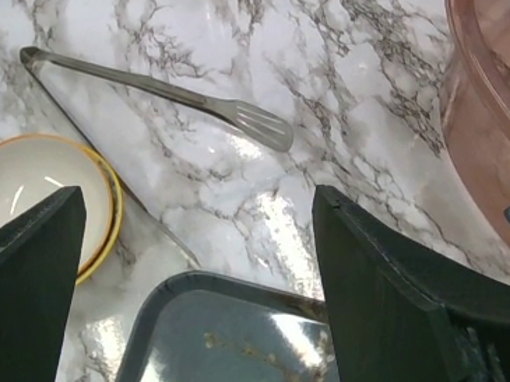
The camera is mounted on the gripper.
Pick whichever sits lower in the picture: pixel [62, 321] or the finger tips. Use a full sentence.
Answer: Pixel [62, 321] is lower in the picture.
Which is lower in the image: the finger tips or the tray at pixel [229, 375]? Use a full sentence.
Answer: In the image, the tray at pixel [229, 375] appears lower than the finger tips.
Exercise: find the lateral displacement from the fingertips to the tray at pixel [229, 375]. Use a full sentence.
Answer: To be in line with the tray at pixel [229, 375], the fingertips should slide 1.4 centimeters right.
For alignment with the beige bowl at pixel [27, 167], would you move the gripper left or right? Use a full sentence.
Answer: From the hand's current position, the beige bowl at pixel [27, 167] is to the left.
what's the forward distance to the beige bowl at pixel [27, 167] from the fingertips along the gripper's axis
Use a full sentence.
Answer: Only counting the approach direction, the beige bowl at pixel [27, 167] is forward of the fingertip plane by 15.8 centimeters.
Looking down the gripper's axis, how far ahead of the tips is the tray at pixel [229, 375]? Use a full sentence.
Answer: For the fingertips to be even with the tray at pixel [229, 375], the arm must advance 3.3 centimeters.
